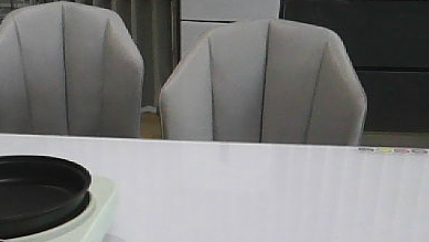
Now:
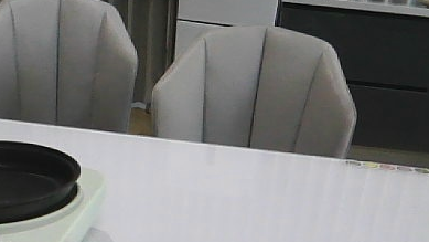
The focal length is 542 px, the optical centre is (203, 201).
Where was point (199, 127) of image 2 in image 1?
[209, 126]
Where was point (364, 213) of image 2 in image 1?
[381, 200]
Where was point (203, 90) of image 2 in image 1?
[210, 88]
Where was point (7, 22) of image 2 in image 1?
[12, 37]
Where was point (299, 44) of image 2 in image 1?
[303, 35]
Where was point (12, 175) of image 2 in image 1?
[25, 188]
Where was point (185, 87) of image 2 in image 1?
[193, 87]
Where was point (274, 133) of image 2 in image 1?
[284, 126]
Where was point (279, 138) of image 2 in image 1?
[290, 131]
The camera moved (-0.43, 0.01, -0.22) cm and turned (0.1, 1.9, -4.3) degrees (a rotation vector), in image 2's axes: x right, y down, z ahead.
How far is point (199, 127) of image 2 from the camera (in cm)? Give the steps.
In image 1: (209, 126)
Lens distortion: small
Without the rotation = (209, 126) rotated by (-0.1, -1.9, 4.3) degrees = (197, 127)
Disparity in x = 197 − 199 = -2 px, too small to triangulate
Estimated depth ≈ 133.4 cm
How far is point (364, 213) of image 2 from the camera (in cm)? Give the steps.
In image 1: (381, 200)
Lens distortion: small
Without the rotation = (381, 200) rotated by (-0.1, -1.9, 4.3) degrees = (361, 213)
Disparity in x = 361 − 364 = -3 px, too small to triangulate
Estimated depth ≈ 70.1 cm
